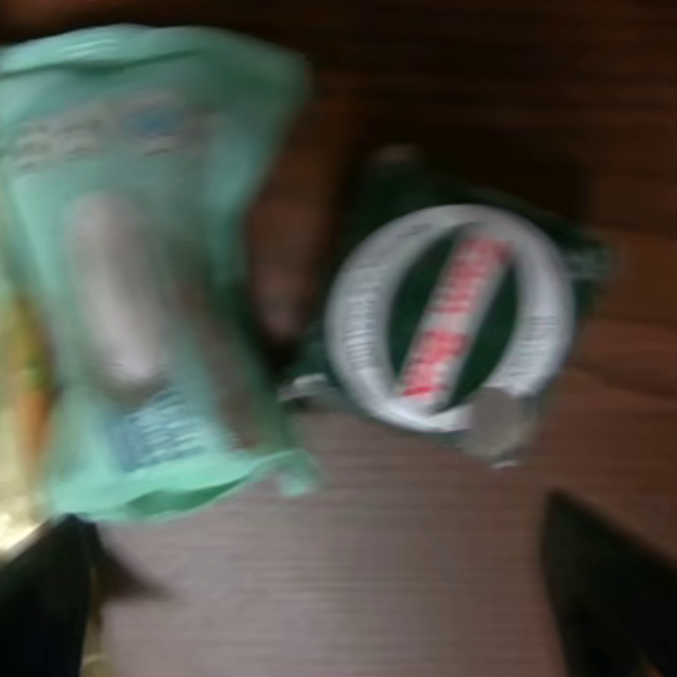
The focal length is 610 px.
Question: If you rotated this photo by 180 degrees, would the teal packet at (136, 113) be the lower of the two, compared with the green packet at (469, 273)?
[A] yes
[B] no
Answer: A

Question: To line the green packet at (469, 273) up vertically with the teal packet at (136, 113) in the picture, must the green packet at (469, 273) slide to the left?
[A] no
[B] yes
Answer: B

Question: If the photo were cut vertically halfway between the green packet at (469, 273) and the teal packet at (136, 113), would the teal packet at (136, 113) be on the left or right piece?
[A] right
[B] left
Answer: B

